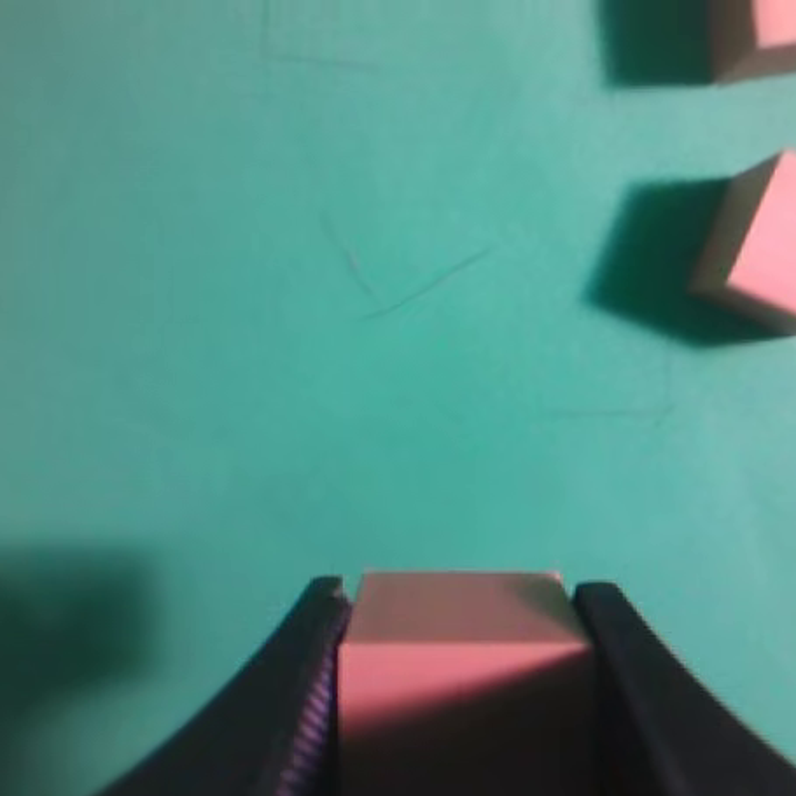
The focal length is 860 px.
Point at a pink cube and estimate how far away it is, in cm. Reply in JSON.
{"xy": [760, 35], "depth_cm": 17.8}
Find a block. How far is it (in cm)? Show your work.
Pixel: (464, 669)
Edge pixels: (338, 705), (592, 705)
Size in the image = 592 - 338 = 254 px
Physical size: about 2.9 cm
Depth = focal length * physical size / size in the image = 860 * 2.9 / 254 = 9.8 cm
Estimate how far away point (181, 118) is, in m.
0.203
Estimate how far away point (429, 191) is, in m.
0.206
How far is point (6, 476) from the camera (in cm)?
20.8
